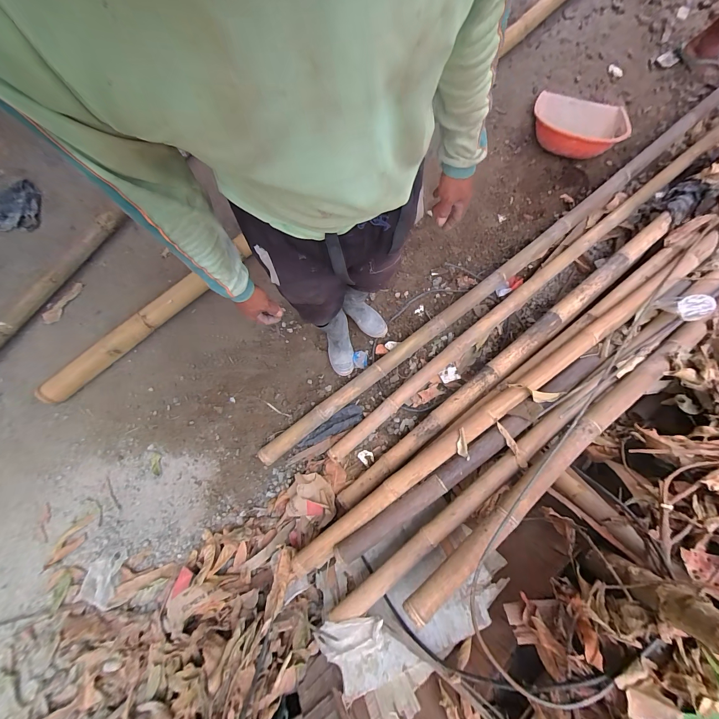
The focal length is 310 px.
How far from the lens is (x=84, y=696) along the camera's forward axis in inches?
39.88

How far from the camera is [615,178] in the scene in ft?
4.73

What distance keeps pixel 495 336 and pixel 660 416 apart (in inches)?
24.12

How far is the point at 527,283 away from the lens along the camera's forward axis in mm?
1317

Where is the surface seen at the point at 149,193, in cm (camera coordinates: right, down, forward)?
(-25.4, -20.0, 37.2)

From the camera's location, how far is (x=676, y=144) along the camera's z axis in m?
1.50

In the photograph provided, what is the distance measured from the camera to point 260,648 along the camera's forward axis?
35.91 inches

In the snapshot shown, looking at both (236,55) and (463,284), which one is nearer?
(236,55)

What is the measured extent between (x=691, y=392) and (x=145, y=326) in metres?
1.94

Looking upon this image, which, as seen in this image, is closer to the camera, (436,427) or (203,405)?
(436,427)

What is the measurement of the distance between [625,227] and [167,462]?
7.238 feet

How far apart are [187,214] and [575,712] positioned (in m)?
1.11

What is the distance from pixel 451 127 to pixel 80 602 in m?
1.78

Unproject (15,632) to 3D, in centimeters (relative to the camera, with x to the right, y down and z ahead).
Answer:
(-123.0, 97.5, 110.2)

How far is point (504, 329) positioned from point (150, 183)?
52.70 inches

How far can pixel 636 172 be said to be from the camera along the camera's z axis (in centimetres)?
150.8

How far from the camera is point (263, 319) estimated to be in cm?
70.9

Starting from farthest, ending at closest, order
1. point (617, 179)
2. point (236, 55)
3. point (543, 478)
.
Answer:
point (617, 179) → point (543, 478) → point (236, 55)

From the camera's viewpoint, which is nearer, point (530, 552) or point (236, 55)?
point (236, 55)

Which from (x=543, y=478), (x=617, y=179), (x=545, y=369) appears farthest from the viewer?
(x=617, y=179)

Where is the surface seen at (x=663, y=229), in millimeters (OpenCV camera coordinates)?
(1178, -506, 1197)

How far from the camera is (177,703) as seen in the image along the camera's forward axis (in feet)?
2.96

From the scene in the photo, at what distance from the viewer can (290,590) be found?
3.301 ft
